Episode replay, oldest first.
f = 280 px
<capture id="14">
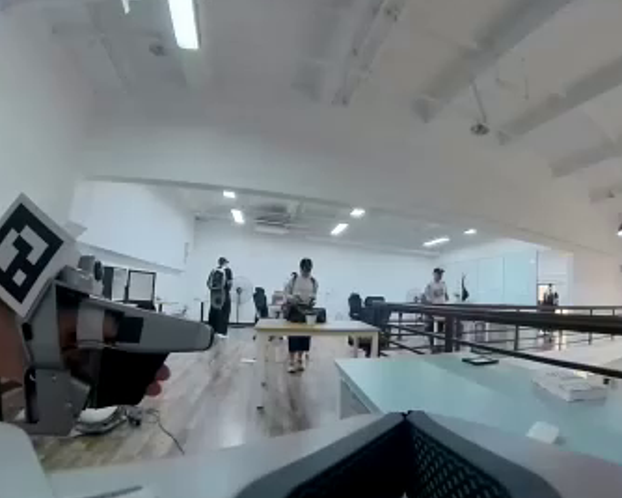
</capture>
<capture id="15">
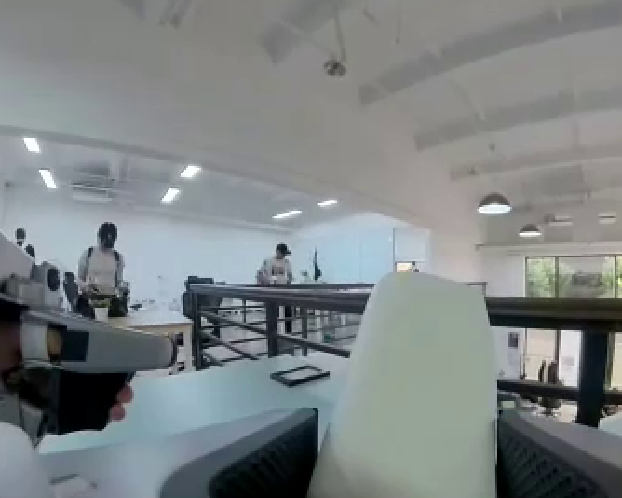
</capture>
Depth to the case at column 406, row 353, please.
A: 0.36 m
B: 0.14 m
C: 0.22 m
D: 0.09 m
D
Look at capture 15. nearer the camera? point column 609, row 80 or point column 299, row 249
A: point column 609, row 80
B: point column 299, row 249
A
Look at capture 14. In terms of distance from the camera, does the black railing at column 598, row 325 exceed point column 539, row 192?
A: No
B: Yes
A
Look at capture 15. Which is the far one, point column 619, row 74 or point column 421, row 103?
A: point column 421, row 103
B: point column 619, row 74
A
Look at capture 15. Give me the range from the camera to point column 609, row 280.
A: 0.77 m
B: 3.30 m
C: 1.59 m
B
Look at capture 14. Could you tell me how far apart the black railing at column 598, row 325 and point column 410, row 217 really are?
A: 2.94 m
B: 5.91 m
A
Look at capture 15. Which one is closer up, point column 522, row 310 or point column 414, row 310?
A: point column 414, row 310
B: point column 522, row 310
A
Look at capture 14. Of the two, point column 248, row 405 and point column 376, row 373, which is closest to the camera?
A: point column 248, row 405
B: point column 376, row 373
B
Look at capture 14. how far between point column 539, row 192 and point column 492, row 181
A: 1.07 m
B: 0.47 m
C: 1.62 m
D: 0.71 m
A
